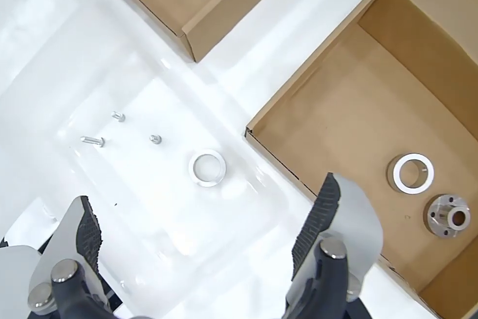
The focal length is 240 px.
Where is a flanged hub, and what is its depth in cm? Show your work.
Pixel: (448, 216)
Endpoints: (433, 200), (461, 231)
Span in the image = sqrt((461 - 433)^2 + (231 - 200)^2) = 42 px
True span: about 4.8 cm
Distance = focal length * true span / span in the image = 240 * 4.8 / 42 = 27.4 cm
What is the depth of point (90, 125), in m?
0.338
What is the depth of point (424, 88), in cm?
27.9
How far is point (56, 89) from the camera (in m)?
0.342
